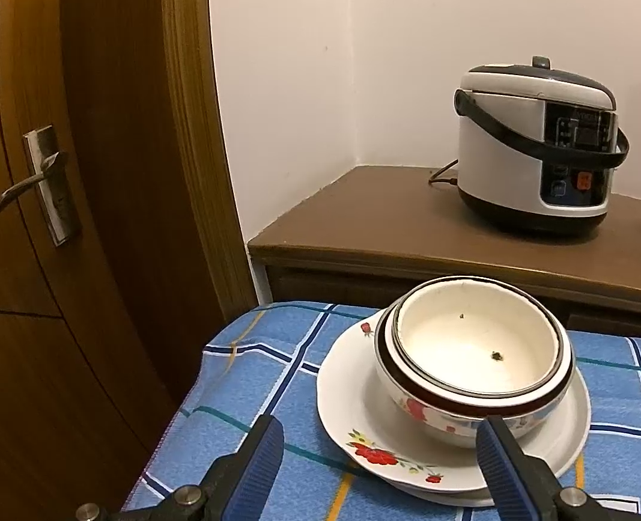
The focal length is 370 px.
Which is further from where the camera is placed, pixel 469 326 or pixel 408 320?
pixel 469 326

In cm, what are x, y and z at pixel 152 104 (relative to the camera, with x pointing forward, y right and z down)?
(32.2, -17.1, -16.1)

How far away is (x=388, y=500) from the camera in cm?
19.2

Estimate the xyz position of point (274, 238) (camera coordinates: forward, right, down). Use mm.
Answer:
(462, -58, -28)

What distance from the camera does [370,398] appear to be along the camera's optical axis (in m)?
0.247

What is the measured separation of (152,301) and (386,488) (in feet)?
1.304

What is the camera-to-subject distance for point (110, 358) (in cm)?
48.4

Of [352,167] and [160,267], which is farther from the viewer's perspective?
[352,167]

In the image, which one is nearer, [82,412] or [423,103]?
[82,412]

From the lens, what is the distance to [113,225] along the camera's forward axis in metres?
0.435

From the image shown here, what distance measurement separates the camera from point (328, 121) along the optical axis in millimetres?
617

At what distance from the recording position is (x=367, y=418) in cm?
23.0

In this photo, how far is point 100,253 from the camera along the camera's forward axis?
0.467 metres

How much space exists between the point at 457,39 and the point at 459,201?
343 mm

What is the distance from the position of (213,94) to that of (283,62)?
164 millimetres

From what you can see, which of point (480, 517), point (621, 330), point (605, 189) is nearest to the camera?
point (480, 517)

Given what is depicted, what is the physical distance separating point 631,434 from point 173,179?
0.470 metres

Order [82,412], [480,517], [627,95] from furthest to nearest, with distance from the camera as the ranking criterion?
[627,95] → [82,412] → [480,517]

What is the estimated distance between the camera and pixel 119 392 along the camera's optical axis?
0.494 metres

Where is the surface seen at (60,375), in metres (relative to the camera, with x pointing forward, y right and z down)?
(0.396, -0.363, 0.133)

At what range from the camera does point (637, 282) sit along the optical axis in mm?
284

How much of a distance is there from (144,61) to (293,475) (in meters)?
0.390

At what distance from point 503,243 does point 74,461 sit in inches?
25.38
